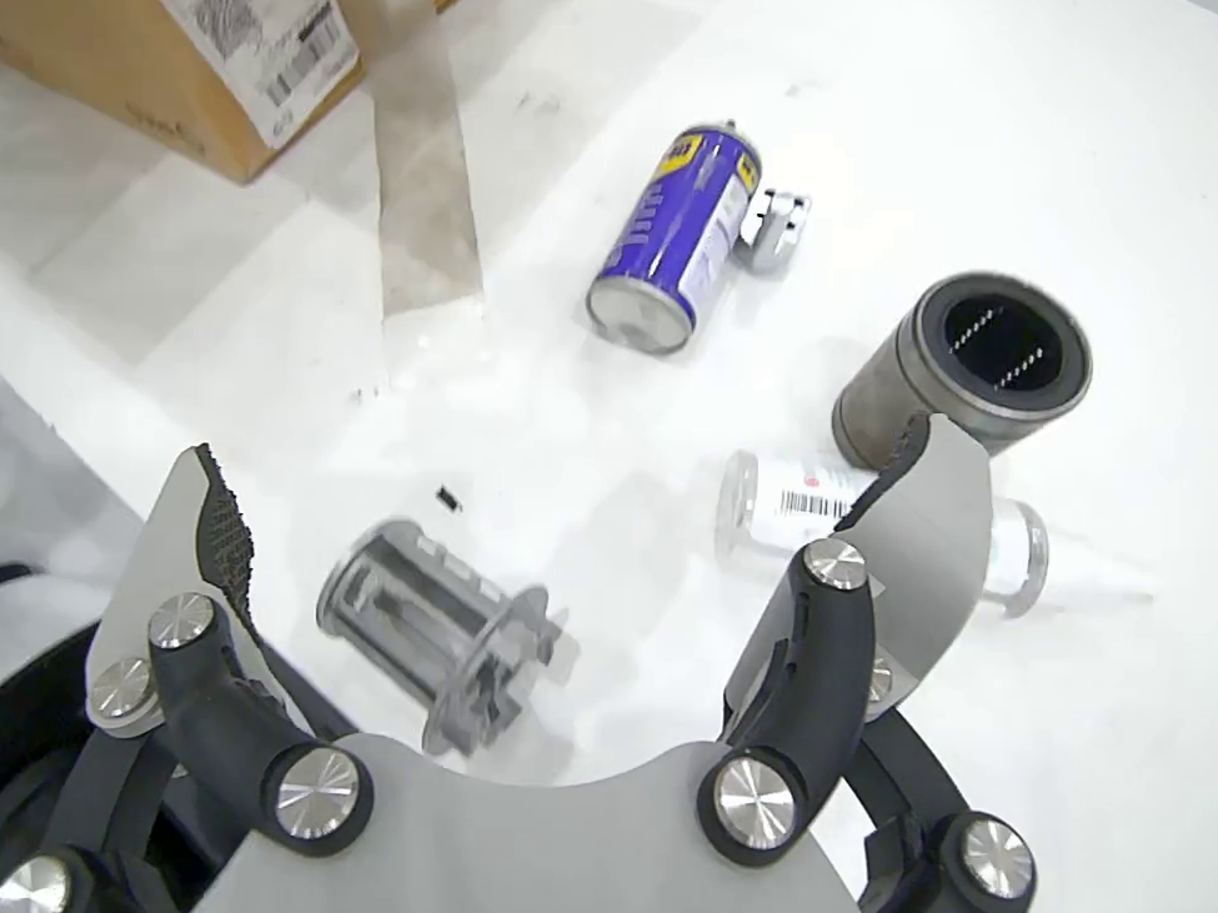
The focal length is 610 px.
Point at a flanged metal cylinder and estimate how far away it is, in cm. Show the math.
Location: (990, 355)
Endpoints: (837, 444), (1066, 311)
Size in pixels = sqrt((1066 - 837)**2 + (444 - 311)**2) = 265 px
Real size ~ 8.4 cm
Depth = focal length * real size / size in pixels = 610 * 8.4 / 265 = 19.3 cm
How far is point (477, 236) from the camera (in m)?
0.29
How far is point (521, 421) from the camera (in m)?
0.25
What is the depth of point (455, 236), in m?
0.29
